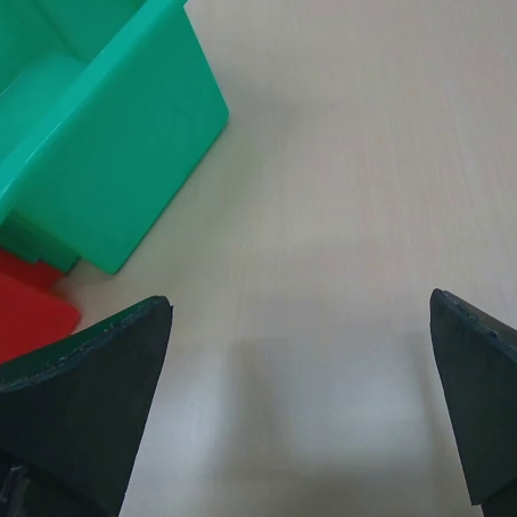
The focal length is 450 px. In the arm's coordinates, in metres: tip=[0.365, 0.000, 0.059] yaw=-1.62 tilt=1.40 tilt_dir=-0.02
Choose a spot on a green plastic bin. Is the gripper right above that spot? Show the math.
Green plastic bin: at (88, 107)
Spot straight below the gripper: (314, 342)
Gap right in the image ≈ -0.068 m
Gap up in the image ≈ 0.062 m
Image right, in the arm's axes = (cos(yaw), sin(yaw)) = (cos(-1.62), sin(-1.62)) = (-0.049, -0.999)
Image up, in the arm's axes = (-sin(yaw), cos(yaw)) = (0.999, -0.049)
Move = gap right * image right + gap up * image up = -0.068 * (-0.049, -0.999) + 0.062 * (0.999, -0.049) = (0.065, 0.065) m
Goal = tip + move = (0.365, 0.000) + (0.065, 0.065) = (0.430, 0.065) m
Length of the move = sqrt(0.065^2 + 0.065^2) = 0.092 m
Lined up (within 0.02 m)? 0.092 >= 0.02, so no
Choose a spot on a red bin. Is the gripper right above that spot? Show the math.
Red bin: at (5, 314)
Spot straight below the gripper: (314, 342)
Gap right in the image ≈ -0.112 m
Gap up in the image ≈ 0.003 m
Image right, in the arm's axes = (cos(yaw), sin(yaw)) = (cos(-1.62), sin(-1.62)) = (-0.049, -0.999)
Image up, in the arm's axes = (-sin(yaw), cos(yaw)) = (0.999, -0.049)
Move = gap right * image right + gap up * image up = -0.112 * (-0.049, -0.999) + 0.003 * (0.999, -0.049) = (0.008, 0.112) m
Goal = tip + move = (0.365, 0.000) + (0.008, 0.112) = (0.373, 0.112) m
Length of the move = sqrt(0.008^2 + 0.112^2) = 0.112 m
Lined up (within 0.02 m)? 0.112 >= 0.02, so no
